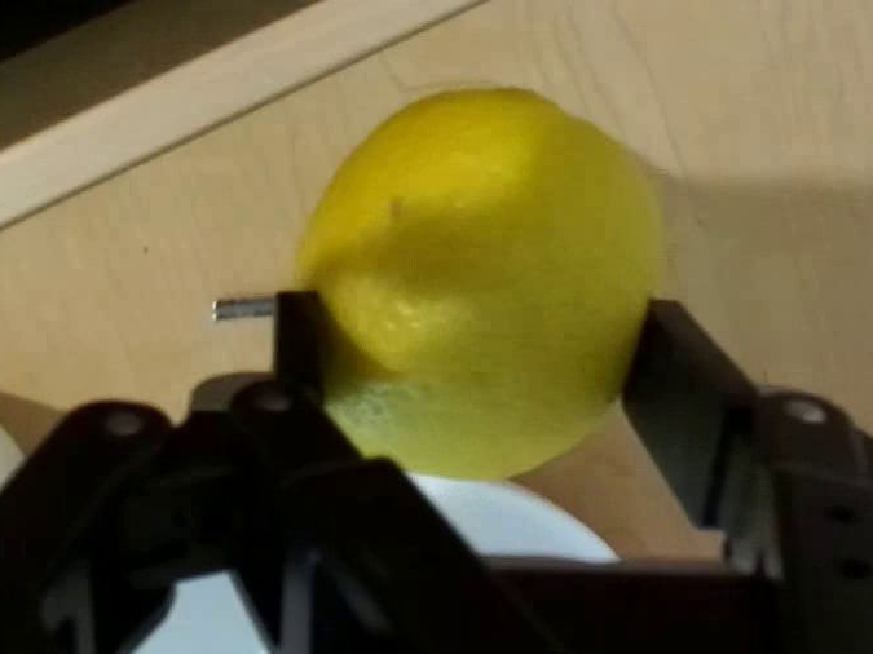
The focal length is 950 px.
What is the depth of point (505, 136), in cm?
16.3
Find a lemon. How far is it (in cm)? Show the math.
Pixel: (479, 248)
Endpoints: (306, 226), (636, 337)
Size in pixels = sqrt((636 - 306)**2 + (337 - 226)**2) = 348 px
Actual size ~ 6.0 cm
Depth = focal length * actual size / size in pixels = 950 * 6.0 / 348 = 16.4 cm
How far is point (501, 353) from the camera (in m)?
0.156
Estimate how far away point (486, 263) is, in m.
0.155
